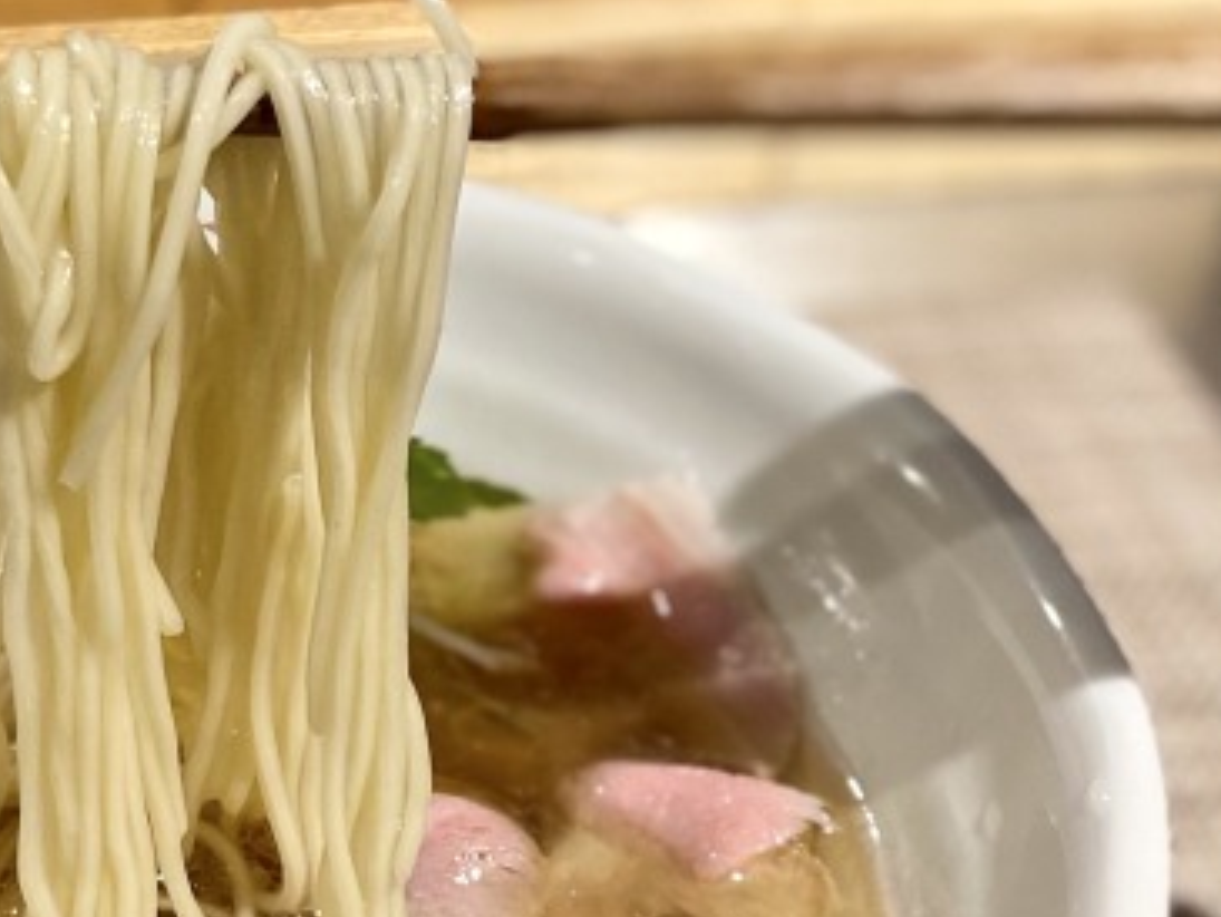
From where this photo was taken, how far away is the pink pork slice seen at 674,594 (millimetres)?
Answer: 443 mm
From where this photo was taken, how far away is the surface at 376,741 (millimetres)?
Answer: 388 mm
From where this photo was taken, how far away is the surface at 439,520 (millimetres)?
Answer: 449 mm
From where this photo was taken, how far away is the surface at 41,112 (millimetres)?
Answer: 357 mm
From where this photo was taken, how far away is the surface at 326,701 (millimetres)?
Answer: 387 mm
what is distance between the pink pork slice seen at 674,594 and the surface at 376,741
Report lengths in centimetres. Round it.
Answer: 7 cm
